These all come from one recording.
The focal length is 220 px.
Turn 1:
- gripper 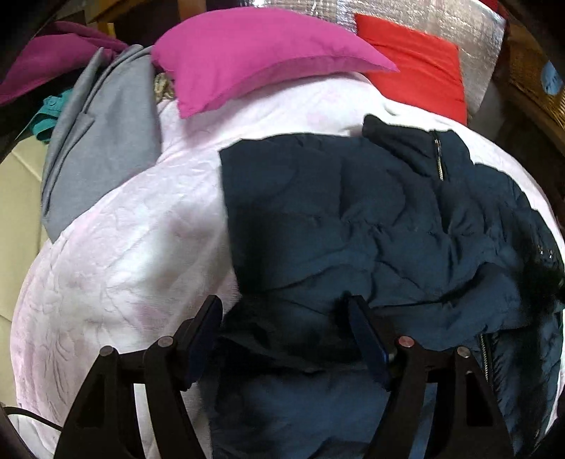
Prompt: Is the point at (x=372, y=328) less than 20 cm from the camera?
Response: yes

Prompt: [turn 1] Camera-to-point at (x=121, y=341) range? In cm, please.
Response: 15.4 cm

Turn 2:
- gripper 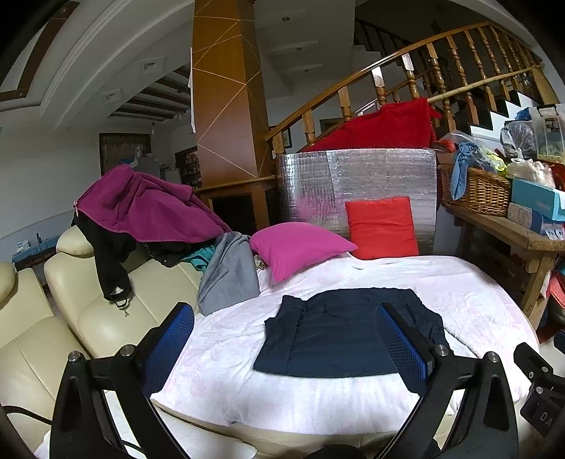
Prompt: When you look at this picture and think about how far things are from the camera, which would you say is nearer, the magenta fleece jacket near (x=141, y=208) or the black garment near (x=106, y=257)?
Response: the black garment

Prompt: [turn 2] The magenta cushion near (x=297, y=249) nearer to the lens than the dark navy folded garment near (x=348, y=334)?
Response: no

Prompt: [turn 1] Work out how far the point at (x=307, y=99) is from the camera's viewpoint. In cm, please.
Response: 32.7 cm

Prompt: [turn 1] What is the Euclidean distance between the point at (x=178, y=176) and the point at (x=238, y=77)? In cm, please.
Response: 16.6 cm

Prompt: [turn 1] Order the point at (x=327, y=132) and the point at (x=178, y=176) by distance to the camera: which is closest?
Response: the point at (x=178, y=176)

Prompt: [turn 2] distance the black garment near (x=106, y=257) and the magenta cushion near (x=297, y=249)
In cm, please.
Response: 74.4 cm

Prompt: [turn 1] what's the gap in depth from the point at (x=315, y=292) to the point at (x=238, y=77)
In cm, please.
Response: 11.0 cm

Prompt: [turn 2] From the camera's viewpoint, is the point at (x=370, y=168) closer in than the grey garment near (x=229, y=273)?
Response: no

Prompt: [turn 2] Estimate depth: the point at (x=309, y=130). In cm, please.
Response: 130.2 cm

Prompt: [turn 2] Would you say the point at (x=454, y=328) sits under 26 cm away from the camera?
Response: no

